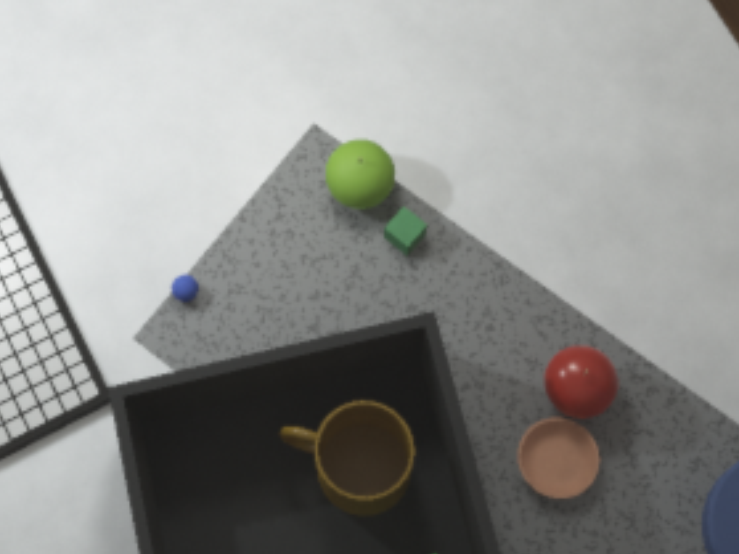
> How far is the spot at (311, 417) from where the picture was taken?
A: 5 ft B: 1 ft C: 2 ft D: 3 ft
A: 5 ft
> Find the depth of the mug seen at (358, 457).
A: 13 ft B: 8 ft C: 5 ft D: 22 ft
C: 5 ft
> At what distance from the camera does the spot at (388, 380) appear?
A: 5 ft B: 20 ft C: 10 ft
A: 5 ft
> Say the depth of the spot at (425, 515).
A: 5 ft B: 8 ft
A: 5 ft
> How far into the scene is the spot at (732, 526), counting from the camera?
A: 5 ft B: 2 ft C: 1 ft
A: 5 ft
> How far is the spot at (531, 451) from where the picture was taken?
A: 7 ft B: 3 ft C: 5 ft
C: 5 ft
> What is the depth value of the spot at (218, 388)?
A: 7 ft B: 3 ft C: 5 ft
C: 5 ft
